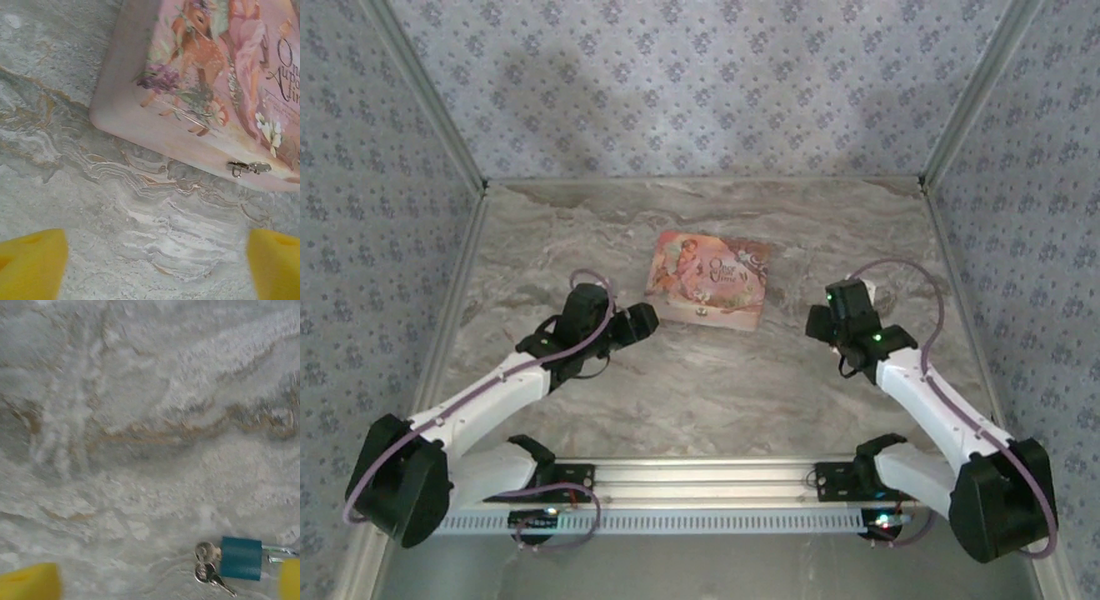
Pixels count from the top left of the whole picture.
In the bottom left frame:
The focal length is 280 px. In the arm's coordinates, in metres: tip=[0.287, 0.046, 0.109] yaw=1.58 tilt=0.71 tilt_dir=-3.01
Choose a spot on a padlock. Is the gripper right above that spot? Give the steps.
Padlock: pixel (241, 558)
Spot straight below the gripper: (185, 559)
Gap right in the image ≈ 0.034 m
Gap up in the image ≈ 0.001 m
Image right, in the arm's axes = (cos(yaw), sin(yaw)) = (cos(1.58), sin(1.58)) = (-0.009, 1.000)
Image up, in the arm's axes = (-sin(yaw), cos(yaw)) = (-1.000, -0.009)
Move = gap right × image right + gap up × image up = 0.034 × (-0.009, 1.000) + 0.001 × (-1.000, -0.009) = (-0.001, 0.034) m
New position = tip + move = (0.287, 0.046) + (-0.001, 0.034) = (0.286, 0.080) m
Distance to move = √((-0.001)² + 0.034²) = 0.034 m
Lined up (within 0.02 m)? 0.034 ≥ 0.02, so no
